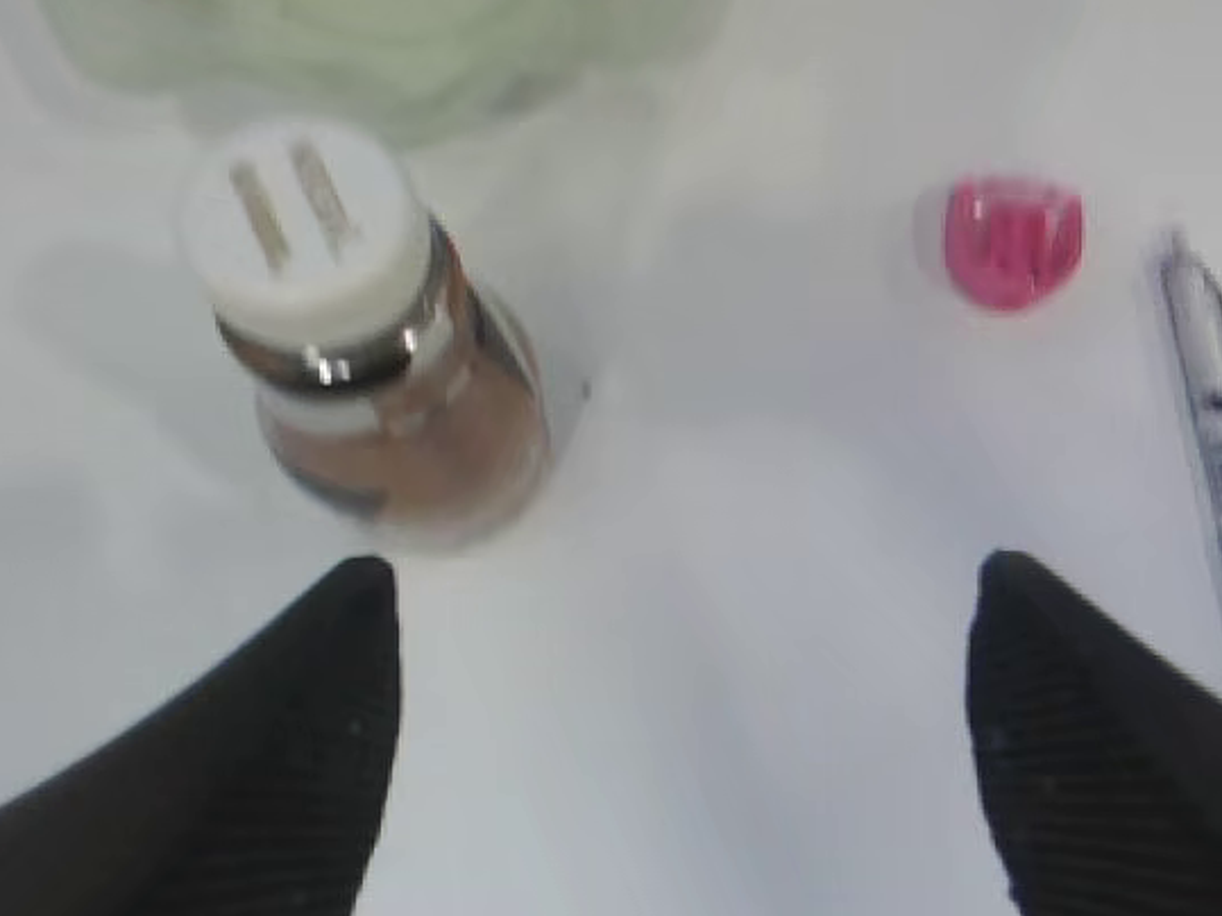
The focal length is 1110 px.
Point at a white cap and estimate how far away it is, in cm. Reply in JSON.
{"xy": [304, 218], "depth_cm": 15.4}
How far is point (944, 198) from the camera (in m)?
0.340
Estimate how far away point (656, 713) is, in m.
0.287
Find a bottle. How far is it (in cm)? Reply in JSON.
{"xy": [400, 404], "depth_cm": 18.9}
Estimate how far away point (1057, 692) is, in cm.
9.6
